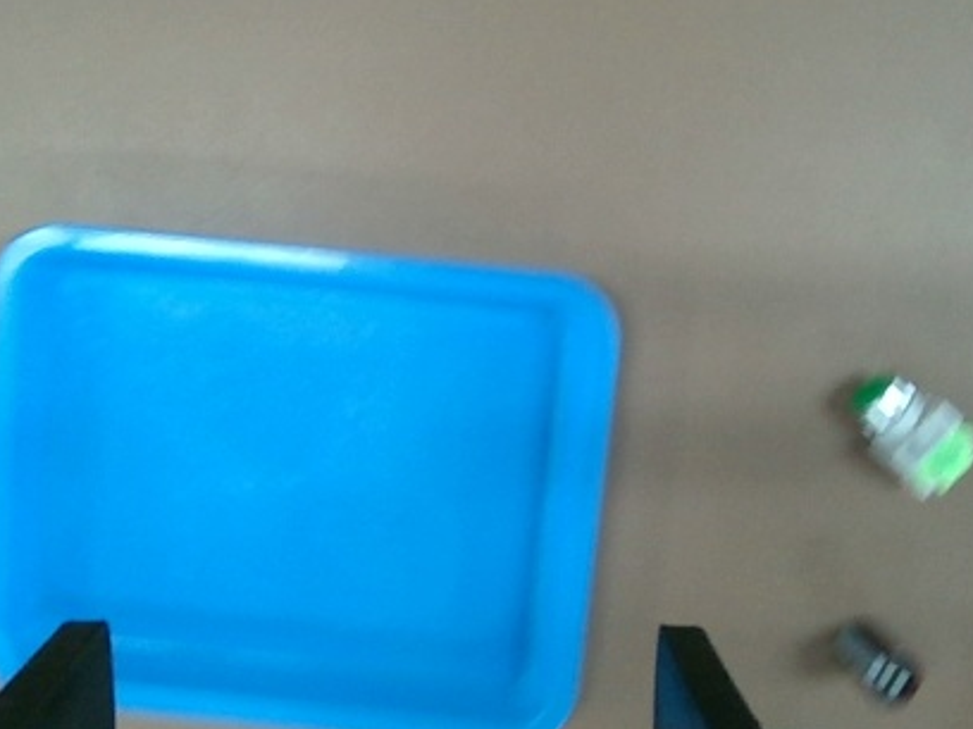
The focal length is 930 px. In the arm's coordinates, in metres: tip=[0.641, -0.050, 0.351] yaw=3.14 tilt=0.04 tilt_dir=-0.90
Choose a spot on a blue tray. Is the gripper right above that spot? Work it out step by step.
Blue tray: at (308, 468)
Where the gripper would land: (438, 403)
Gap right in the picture ≈ -0.073 m
Gap up in the picture ≈ -0.035 m
Picture right, in the arm's axes = (cos(yaw), sin(yaw)) = (cos(3.14), sin(3.14)) = (-1.000, 0.002)
Picture up, in the arm's axes = (-sin(yaw), cos(yaw)) = (-0.002, -1.000)
Move = gap right × picture right + gap up × picture up = -0.073 × (-1.000, 0.002) + (-0.035) × (-0.002, -1.000) = (0.073, 0.035) m
New position = tip + move = (0.641, -0.050) + (0.073, 0.035) = (0.714, -0.015) m
Distance to move = √(0.073² + 0.035²) = 0.081 m
Lined up (within 0.02 m)? 0.081 ≥ 0.02, so no
